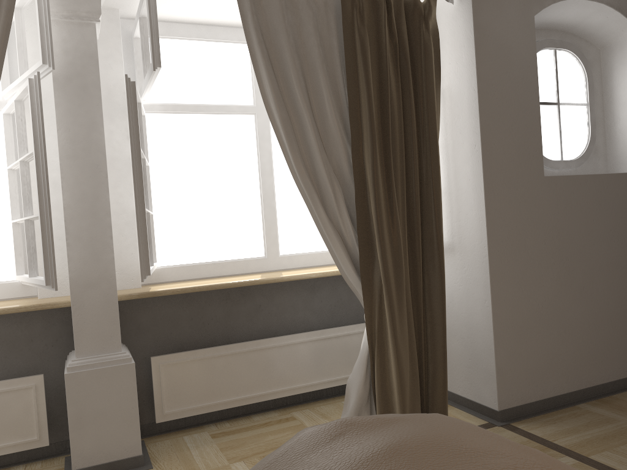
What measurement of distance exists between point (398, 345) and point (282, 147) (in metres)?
1.07

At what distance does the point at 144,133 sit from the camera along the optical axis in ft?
9.88

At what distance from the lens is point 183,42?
3.20m

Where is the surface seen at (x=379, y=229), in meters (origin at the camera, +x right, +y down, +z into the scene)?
(0.31, -0.03, 2.52)

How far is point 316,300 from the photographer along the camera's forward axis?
132 inches

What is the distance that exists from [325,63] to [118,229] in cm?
138

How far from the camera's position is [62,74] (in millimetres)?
2461

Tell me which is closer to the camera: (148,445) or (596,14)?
(148,445)

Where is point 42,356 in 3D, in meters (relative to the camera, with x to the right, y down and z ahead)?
(-1.37, 0.61, 2.75)

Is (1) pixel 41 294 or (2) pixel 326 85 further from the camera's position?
(1) pixel 41 294

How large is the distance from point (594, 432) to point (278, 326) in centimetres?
172

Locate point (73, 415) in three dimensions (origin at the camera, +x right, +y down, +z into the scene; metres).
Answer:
(-1.07, 0.81, 2.42)

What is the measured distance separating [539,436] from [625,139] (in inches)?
75.1

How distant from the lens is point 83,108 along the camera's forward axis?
2495 mm

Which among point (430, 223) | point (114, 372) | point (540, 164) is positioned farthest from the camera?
point (540, 164)

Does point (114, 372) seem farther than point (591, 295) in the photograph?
No

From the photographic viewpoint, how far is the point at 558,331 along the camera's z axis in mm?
2936

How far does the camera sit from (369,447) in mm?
451

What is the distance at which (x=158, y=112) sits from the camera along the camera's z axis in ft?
10.2

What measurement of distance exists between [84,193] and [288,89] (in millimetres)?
1058

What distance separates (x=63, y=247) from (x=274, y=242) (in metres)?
1.18

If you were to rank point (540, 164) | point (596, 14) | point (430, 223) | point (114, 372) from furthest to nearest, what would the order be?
point (596, 14) > point (540, 164) > point (430, 223) > point (114, 372)

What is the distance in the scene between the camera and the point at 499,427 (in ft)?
8.89
